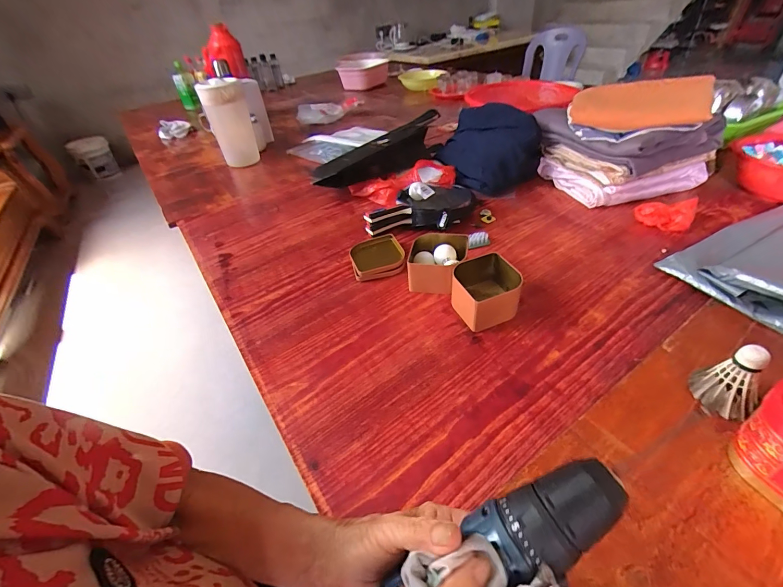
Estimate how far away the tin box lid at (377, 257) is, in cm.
70.8
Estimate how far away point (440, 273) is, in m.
0.611
